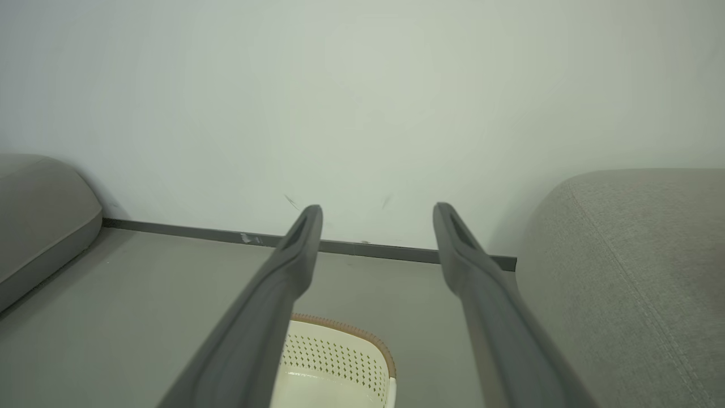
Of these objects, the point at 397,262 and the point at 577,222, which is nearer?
the point at 577,222

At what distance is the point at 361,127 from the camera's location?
560 millimetres

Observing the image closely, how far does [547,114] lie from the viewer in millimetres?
458

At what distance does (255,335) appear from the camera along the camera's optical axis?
6.3cm

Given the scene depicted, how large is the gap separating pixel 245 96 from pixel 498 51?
19.22 inches

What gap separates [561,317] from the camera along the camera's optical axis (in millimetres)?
335

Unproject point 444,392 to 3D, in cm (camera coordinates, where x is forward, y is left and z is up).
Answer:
(48.6, -14.4, -33.4)

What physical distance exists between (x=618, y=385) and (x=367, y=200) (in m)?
0.507

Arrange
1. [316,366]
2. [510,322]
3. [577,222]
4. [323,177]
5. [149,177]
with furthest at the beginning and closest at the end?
[149,177]
[323,177]
[316,366]
[577,222]
[510,322]

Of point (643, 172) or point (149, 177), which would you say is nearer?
point (643, 172)

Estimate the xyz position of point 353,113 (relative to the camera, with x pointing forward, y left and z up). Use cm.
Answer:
(54.7, 1.8, 17.8)

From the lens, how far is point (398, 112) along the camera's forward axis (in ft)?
1.722

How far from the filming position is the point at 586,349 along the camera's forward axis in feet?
0.924

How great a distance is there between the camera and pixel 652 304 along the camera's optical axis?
0.776ft

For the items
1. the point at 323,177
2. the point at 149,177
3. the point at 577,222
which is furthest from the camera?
the point at 149,177

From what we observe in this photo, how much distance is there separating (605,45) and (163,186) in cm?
106.9

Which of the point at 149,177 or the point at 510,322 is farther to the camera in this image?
the point at 149,177

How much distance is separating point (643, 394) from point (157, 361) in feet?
2.599

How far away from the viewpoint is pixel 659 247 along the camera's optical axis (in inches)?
10.51

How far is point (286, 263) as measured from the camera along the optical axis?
0.270 ft

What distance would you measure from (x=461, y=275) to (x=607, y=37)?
0.508m

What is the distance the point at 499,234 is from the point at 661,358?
1.381 ft

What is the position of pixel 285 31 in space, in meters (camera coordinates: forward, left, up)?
(0.491, 0.139, 0.309)
